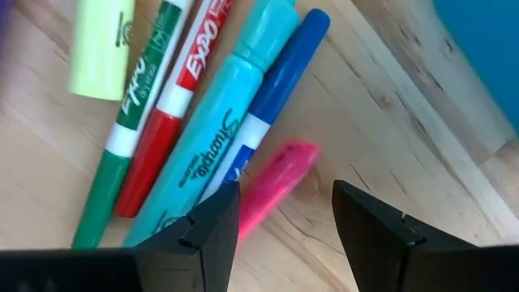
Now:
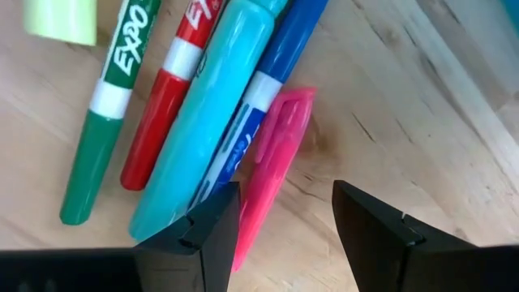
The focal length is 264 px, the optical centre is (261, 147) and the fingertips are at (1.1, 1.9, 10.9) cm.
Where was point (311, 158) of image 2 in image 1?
[313, 203]
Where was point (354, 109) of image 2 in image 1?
[352, 161]
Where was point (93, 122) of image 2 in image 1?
[107, 160]
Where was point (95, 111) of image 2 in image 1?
[109, 151]
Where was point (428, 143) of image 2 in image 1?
[420, 194]
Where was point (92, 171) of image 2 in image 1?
[105, 203]
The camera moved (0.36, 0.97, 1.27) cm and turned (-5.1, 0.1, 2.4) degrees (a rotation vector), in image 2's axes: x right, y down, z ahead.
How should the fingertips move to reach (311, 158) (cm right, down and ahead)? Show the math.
Same point in image 1: (313, 203)
Lens distortion: small
Without the rotation = (313, 203) rotated by (5.1, -0.1, -2.4) degrees = (314, 177)
Parallax in y = 177 − 158 = 19 px
Pixels from centre = 177 − 147 = 30 px
Depth = (focal length × move down − pixels from centre × move ahead) / parallax = (264 × 0.97 − 30 × 1.27) / 19 = (256.08 − 38.1) / 19 = 217.98 / 19 = 11.5 cm
Right of the camera = (x − centre x) × depth / focal length = (311 − 261) × 11.5 / 264 = 2.2 cm
Down from the camera = (y − centre y) × depth / focal length = (158 − 147) × 11.5 / 264 = 0.5 cm
Offset = (right, down, depth) − fingertips = (2.2, 0.5, 11.5) − (1.1, 1.9, 10.9) = (1.1, -1.4, 0.6) cm
Would the fingertips close on that exact spot? maybe
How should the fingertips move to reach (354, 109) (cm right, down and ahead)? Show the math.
Same point in image 1: (352, 161)
Lens distortion: small
Without the rotation = (352, 161) rotated by (5.1, -0.1, -2.4) degrees = (351, 134)
Parallax in y = 134 − 109 = 25 px
Pixels from centre = 134 − 147 = -13 px
Depth = (focal length × move down − pixels from centre × move ahead) / parallax = (264 × 0.97 − (-13) × 1.27) / 25 = (256.08 − (-16.51)) / 25 = 272.59 / 25 = 10.9 cm
Right of the camera = (x − centre x) × depth / focal length = (354 − 261) × 10.9 / 264 = 3.8 cm
Down from the camera = (y − centre y) × depth / focal length = (109 − 147) × 10.9 / 264 = -1.6 cm
Offset = (right, down, depth) − fingertips = (3.8, -1.6, 10.9) − (1.1, 1.9, 10.9) = (2.7, -3.5, 0.0) cm
Would the fingertips close on that exact spot? no
